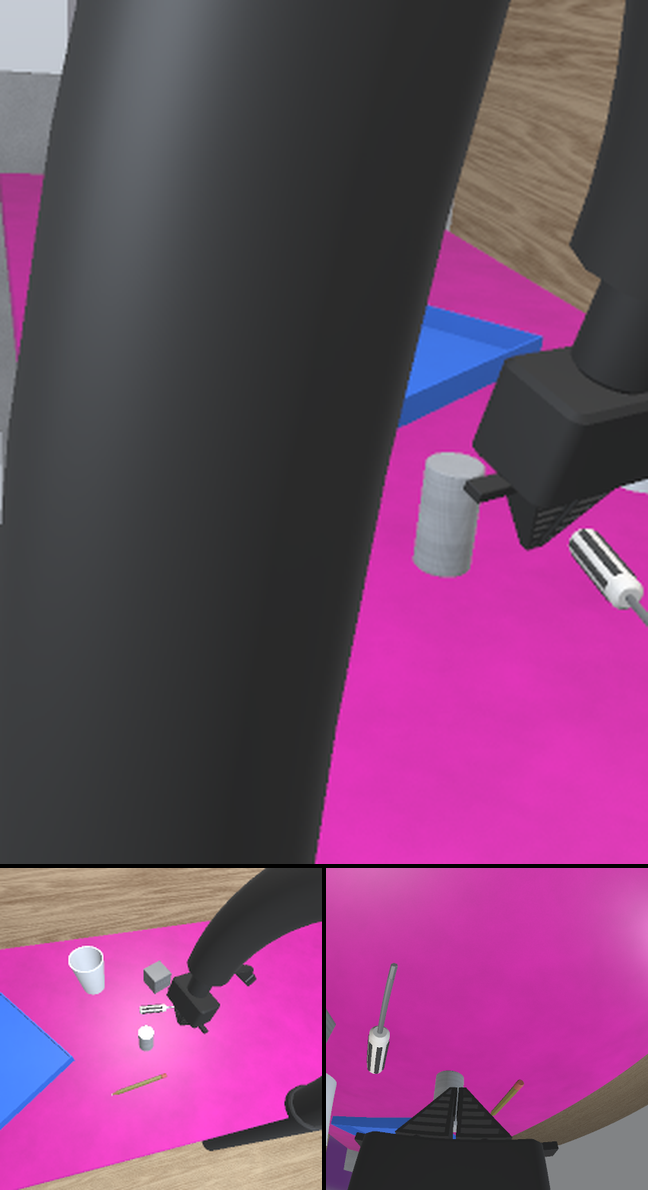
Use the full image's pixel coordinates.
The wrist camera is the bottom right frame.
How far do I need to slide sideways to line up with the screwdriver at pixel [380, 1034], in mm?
Roughly 67 mm to the left.
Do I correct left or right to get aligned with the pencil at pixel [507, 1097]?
It's right for the pencil at pixel [507, 1097].
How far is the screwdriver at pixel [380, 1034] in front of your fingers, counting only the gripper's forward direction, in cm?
Looks like 3.5 cm.
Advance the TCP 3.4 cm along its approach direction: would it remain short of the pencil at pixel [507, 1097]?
yes
